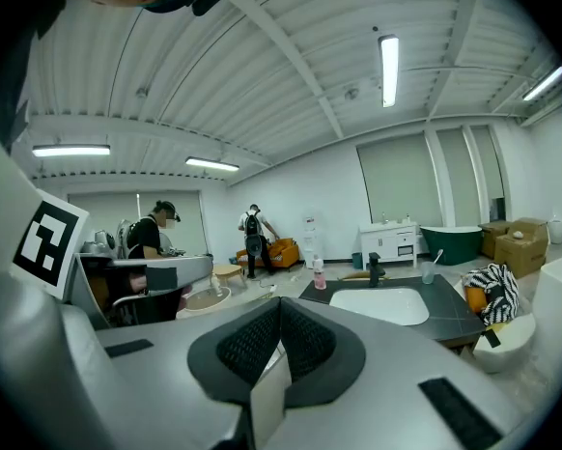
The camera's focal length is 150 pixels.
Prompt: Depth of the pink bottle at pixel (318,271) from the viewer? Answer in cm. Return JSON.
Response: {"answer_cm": 77.4}

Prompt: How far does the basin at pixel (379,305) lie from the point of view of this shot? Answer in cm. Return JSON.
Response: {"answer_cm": 53.5}

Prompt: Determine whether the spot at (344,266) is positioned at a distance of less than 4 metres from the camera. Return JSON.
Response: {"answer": true}

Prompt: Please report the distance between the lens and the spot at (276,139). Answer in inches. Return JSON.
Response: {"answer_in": 102.9}

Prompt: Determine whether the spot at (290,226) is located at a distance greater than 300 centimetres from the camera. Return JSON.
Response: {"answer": true}

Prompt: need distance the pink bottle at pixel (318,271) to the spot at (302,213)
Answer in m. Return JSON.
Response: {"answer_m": 2.653}

